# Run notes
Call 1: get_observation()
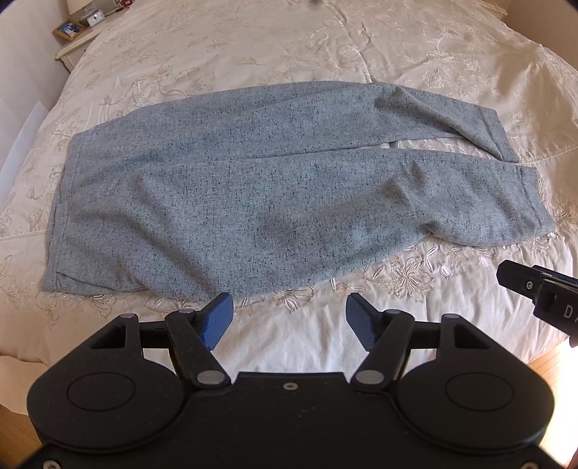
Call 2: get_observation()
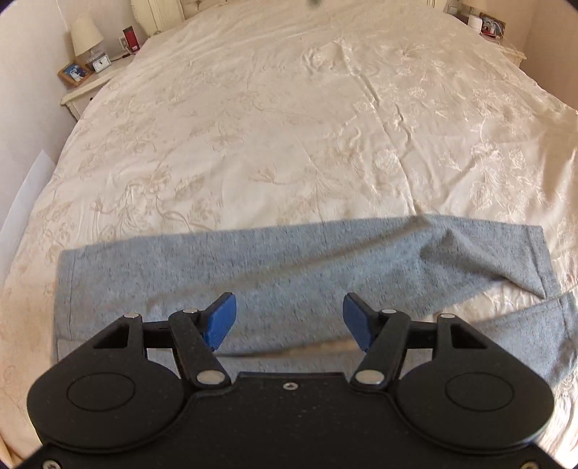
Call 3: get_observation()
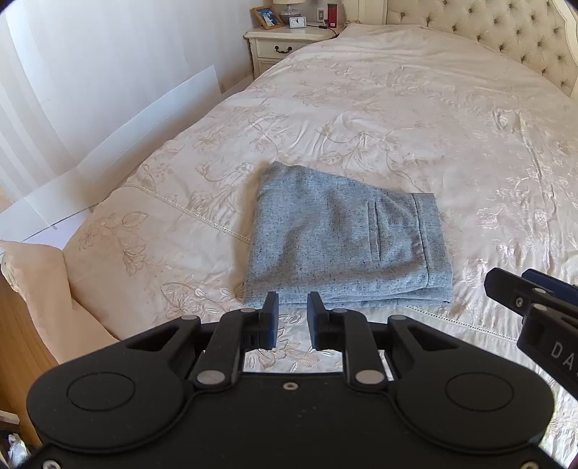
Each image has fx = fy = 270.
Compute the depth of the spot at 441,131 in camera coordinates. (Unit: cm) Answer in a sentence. The spot at 441,131 sits about 56.9cm away.
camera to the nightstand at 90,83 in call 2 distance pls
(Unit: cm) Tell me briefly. About 102.5cm from the camera.
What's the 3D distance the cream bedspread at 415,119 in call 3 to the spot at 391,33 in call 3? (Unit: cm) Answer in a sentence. They're about 85.4cm apart.
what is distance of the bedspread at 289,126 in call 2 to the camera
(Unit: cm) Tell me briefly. Estimated at 49.2cm.
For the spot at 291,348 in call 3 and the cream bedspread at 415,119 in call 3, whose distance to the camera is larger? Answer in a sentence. The more distant is the cream bedspread at 415,119 in call 3.
